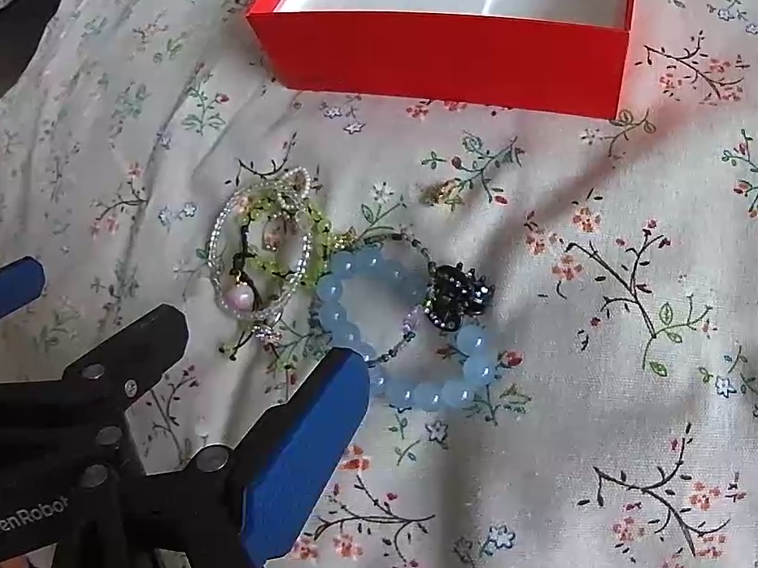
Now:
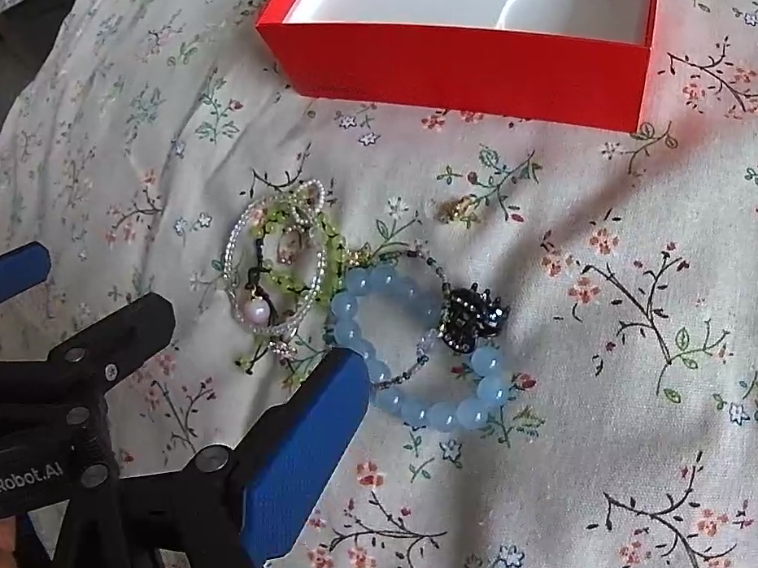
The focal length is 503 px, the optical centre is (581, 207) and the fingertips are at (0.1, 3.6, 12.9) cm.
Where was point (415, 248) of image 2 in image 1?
[400, 231]
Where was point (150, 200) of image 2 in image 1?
[134, 191]
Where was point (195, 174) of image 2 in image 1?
[180, 164]
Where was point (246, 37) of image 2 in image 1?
[233, 33]
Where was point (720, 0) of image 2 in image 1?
out of view
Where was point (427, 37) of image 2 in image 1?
[413, 24]
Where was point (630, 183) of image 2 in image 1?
[610, 165]
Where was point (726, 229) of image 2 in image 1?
[705, 208]
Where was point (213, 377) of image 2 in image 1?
[196, 364]
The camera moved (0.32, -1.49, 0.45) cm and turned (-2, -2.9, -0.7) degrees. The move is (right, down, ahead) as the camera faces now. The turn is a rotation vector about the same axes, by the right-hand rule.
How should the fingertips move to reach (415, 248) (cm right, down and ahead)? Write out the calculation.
In image 1: (400, 231)
Lens distortion: small
Without the rotation = (400, 231) rotated by (2, 2.9, 0.7) degrees = (428, 211)
Parallax in y = 211 - 248 = -37 px
Pixels from centre = 211 - 207 = 4 px
Depth = (focal length · move down - pixels from centre · move ahead) / parallax = (503 · (-1.49) - 4 · 0.45) / (-37) = (-749.47 - 1.8) / (-37) = -751.27 / (-37) = 20.3 cm
Right of the camera ≈ -6.9 cm
Down from the camera ≈ 1.7 cm
Offset = (right, down, depth) - fingertips = (-6.9, 1.7, 20.3) - (0.1, 3.6, 12.9) = (-7.0, -1.9, 7.4) cm
Would the fingertips close on that exact spot? no
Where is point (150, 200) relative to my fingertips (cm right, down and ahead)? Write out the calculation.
In image 1: (134, 191)
Lens distortion: too large to triangulate
Estimated depth ≈ 20.2 cm
Right of the camera ≈ -23.9 cm
Down from the camera ≈ -0.4 cm
Offset = (right, down, depth) - fingertips = (-23.9, -0.4, 20.2) - (0.1, 3.6, 12.9) = (-24.0, -4.0, 7.3) cm
Would the fingertips close on that exact spot? no
